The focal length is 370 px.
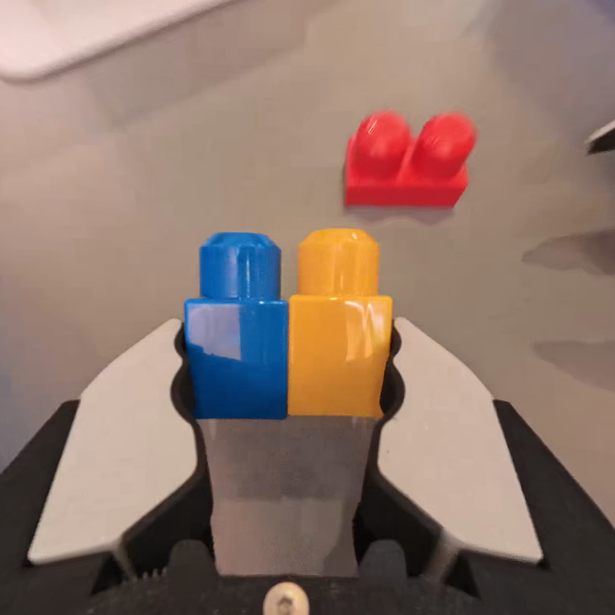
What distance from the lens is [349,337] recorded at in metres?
0.113

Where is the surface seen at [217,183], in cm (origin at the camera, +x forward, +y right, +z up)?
(22.9, -5.4, 7.1)

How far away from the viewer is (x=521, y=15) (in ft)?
0.945

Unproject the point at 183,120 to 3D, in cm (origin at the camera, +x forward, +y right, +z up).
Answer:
(24.7, -7.8, 11.5)

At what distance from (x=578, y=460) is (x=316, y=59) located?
280 mm

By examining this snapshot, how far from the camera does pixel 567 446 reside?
177 mm

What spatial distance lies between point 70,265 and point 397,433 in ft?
0.669

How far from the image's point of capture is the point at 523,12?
0.289 m

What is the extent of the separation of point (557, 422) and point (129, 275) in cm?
23.2

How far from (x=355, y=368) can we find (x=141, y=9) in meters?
0.303

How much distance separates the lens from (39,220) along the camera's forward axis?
0.710 ft

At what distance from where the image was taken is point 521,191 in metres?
0.233

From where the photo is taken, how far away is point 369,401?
0.376ft

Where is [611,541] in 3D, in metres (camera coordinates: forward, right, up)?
(0.058, 0.049, -0.038)

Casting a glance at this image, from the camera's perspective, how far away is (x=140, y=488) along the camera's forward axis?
0.064 m

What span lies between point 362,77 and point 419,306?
162 mm

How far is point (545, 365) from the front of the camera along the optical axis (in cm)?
19.2

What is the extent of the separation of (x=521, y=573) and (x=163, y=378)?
82mm
